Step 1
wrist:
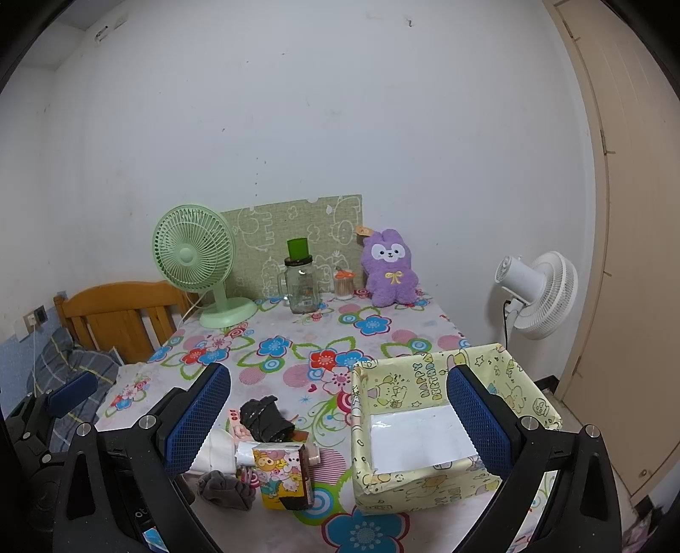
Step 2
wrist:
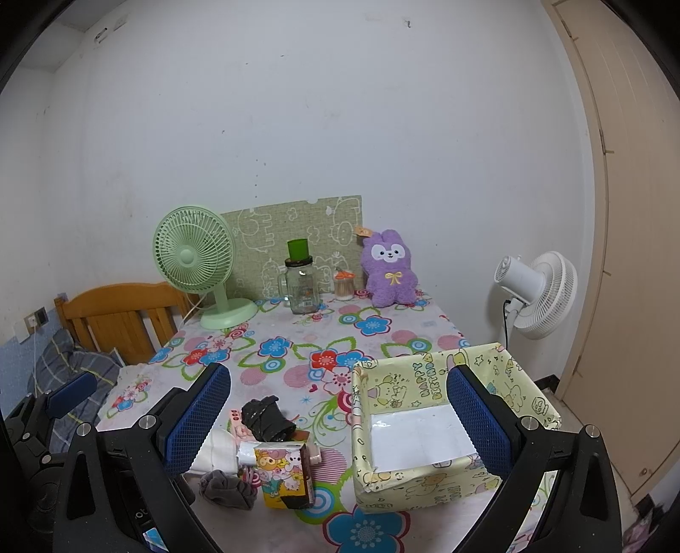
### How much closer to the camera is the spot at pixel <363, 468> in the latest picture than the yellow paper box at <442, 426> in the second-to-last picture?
118 millimeters

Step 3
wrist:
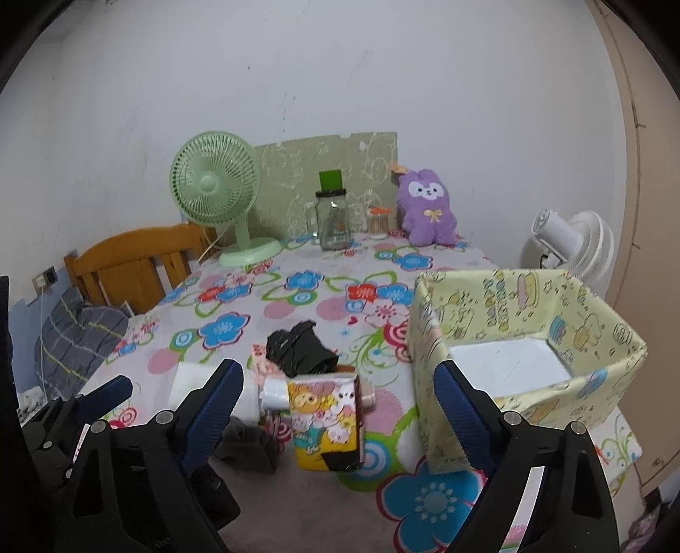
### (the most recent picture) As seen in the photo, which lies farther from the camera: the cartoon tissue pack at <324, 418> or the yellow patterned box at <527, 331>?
the yellow patterned box

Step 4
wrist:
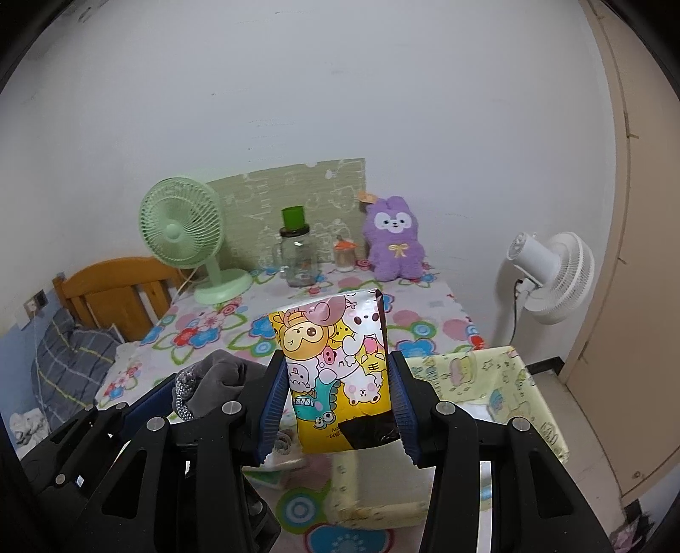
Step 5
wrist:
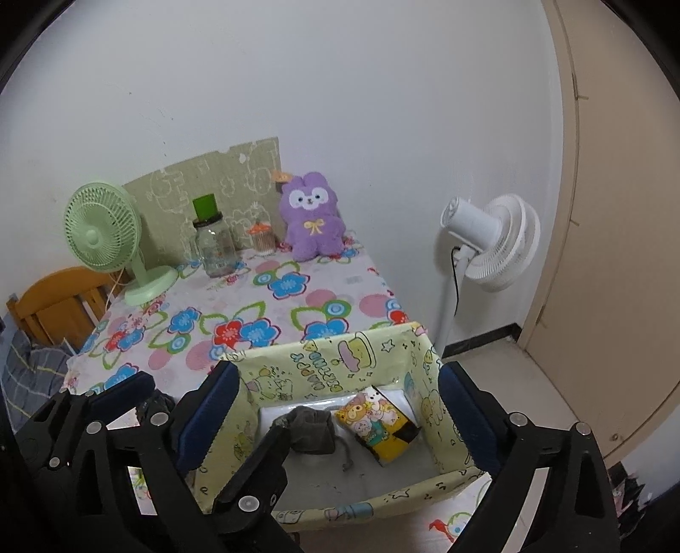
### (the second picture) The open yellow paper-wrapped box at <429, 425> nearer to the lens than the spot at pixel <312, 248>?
yes

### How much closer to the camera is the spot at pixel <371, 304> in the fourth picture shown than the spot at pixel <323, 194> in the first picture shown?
596 millimeters

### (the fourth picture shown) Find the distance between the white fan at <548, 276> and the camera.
about 555 millimeters

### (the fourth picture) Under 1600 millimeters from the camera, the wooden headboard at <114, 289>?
yes

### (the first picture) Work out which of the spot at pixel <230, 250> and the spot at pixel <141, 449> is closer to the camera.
the spot at pixel <141, 449>

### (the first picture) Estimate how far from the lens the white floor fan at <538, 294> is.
about 615 millimeters

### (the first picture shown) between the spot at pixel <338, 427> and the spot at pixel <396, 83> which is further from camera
the spot at pixel <396, 83>

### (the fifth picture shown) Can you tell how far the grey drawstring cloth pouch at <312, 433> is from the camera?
about 200 millimeters

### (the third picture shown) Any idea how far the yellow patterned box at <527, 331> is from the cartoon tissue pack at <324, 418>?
about 248 millimeters

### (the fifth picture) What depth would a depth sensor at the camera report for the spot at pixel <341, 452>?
about 224 millimeters

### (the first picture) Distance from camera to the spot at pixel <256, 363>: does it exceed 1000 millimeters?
no

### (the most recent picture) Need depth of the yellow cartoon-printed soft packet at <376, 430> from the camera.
about 214 millimeters

